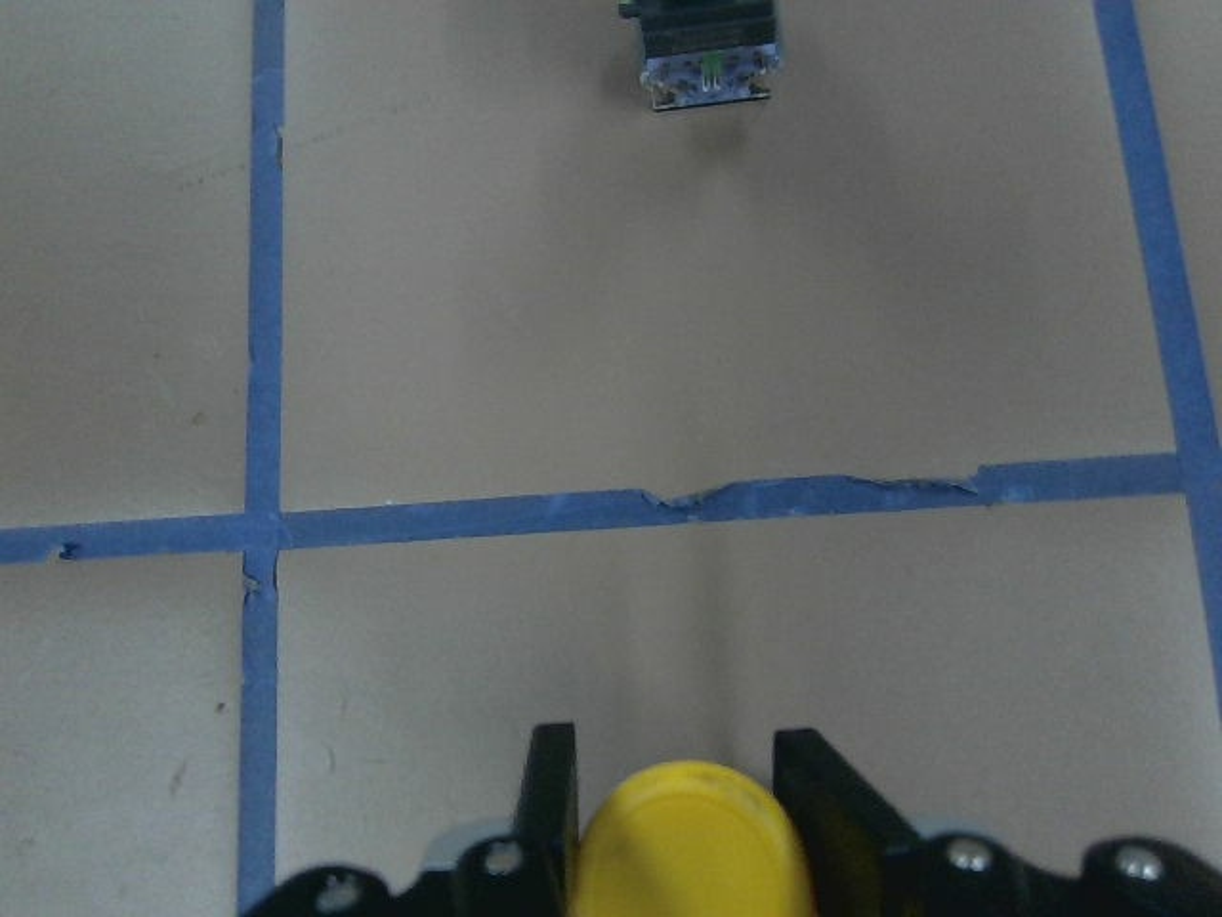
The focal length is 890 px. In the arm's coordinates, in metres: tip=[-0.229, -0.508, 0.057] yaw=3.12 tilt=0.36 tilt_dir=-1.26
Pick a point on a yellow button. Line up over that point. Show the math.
Yellow button: pixel (690, 839)
Spot straight below the gripper: (680, 778)
Error right in the picture ≈ 0.003 m
Error up in the picture ≈ -0.006 m
Picture right, in the arm's axes = (cos(yaw), sin(yaw)) = (cos(3.12), sin(3.12)) = (-1.000, 0.022)
Picture up, in the arm's axes = (-sin(yaw), cos(yaw)) = (-0.022, -1.000)
Move = error right × picture right + error up × picture up = 0.003 × (-1.000, 0.022) + (-0.006) × (-0.022, -1.000) = (-0.003, 0.006) m
Target = tip + move = (-0.229, -0.508) + (-0.003, 0.006) = (-0.232, -0.502) m
Length of the move = √((-0.003)² + 0.006²) = 0.007 m
Lined up before the move (within 0.02 m)? 0.007 < 0.02, so yes
